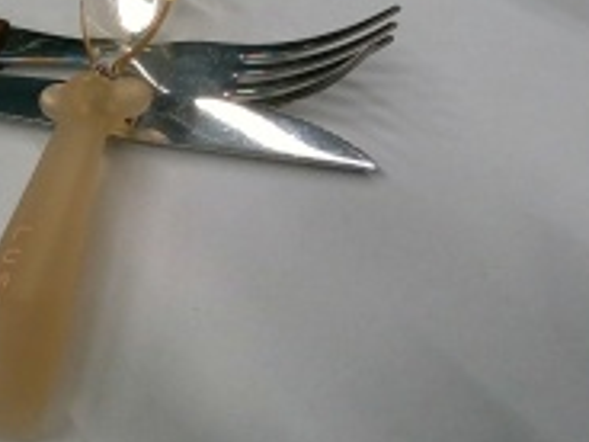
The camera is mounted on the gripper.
The range from the camera to the spot at pixel 212,164 is 15.8 cm.
The spot at pixel 344,164 has a depth from the camera of 15.4 cm.
In camera coordinates, the spot at pixel 200,257 has a depth of 14.4 cm.
The spot at pixel 200,20 appears at a camera distance of 18.6 cm.
The depth of the spot at pixel 75,110 minus the depth of the spot at pixel 251,401 comes out to 2.6 cm.
Measured from the camera, the spot at pixel 113,97 is 15.7 cm away.
